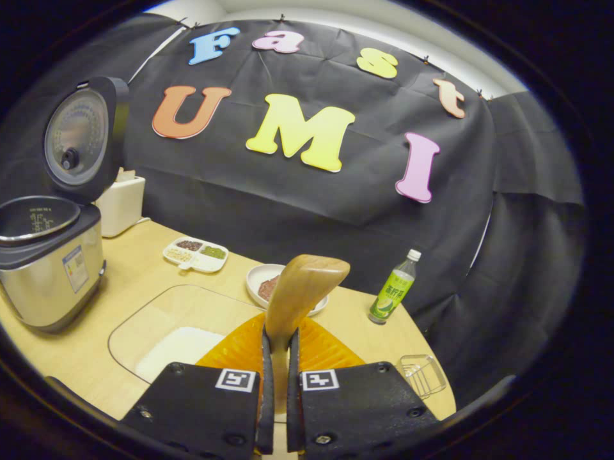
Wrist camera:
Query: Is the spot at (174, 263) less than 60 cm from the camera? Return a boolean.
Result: true
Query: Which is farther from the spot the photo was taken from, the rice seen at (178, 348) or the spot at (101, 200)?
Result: That's the spot at (101, 200).
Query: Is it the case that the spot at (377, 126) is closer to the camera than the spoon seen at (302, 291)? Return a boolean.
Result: false
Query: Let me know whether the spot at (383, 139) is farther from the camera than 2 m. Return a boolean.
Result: false
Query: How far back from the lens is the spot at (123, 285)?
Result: Approximately 25.4 cm.
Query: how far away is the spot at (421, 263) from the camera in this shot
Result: It's about 74.7 cm away.
